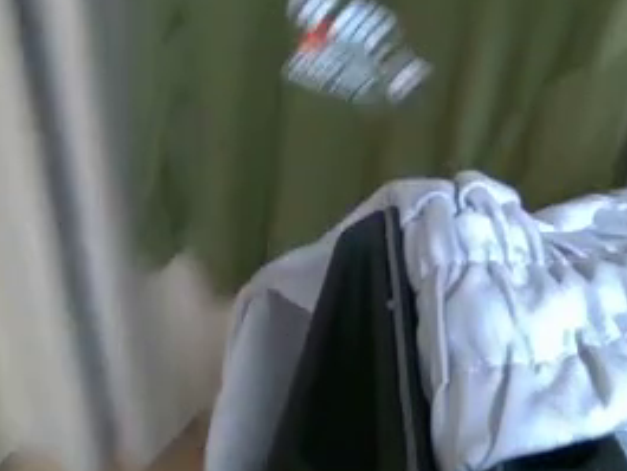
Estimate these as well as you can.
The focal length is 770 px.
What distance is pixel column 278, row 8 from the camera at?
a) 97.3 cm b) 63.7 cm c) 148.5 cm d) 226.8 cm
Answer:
b) 63.7 cm
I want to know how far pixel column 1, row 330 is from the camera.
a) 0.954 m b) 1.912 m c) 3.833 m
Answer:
a) 0.954 m
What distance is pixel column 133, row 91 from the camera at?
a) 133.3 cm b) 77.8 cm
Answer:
b) 77.8 cm
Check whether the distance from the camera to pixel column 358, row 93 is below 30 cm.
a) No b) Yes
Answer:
a) No
